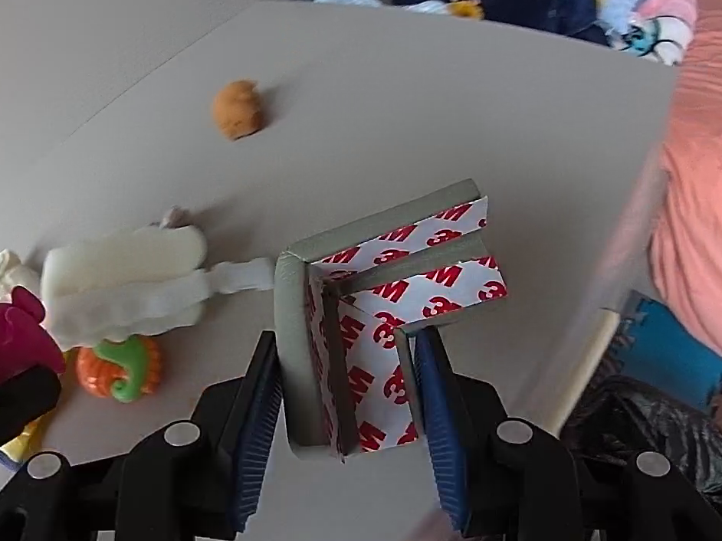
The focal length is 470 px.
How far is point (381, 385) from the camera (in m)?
0.117
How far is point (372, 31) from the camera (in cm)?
40.6
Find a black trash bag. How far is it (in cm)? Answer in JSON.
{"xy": [655, 440], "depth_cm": 56.8}
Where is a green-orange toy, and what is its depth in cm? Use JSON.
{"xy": [123, 367], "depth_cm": 20.0}
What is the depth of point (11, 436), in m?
0.114
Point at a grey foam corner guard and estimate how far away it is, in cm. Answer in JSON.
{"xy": [387, 317], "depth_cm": 12.4}
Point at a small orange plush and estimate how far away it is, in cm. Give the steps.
Location: (237, 110)
Endpoints: (212, 118), (262, 101)
Apparent size = sqrt((262 - 212)^2 + (118 - 101)^2) = 53 px
True size ≈ 3.9 cm
Distance from the camera = focal length * true size / apparent size = 470 * 3.9 / 53 = 34.6 cm
